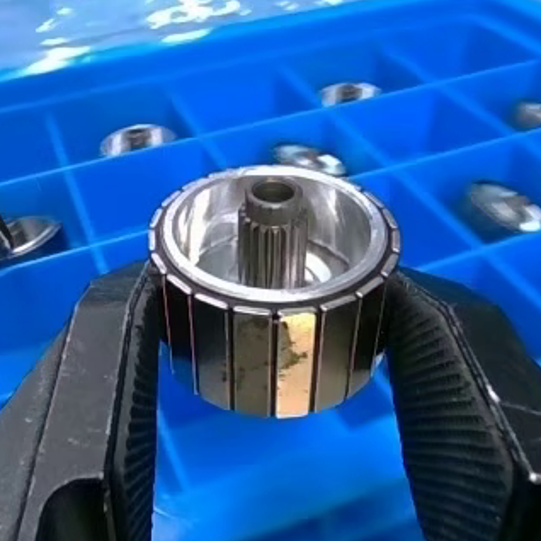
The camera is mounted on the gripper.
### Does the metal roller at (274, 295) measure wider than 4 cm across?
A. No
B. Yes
A.

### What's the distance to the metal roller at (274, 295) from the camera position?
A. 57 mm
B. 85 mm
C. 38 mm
B.

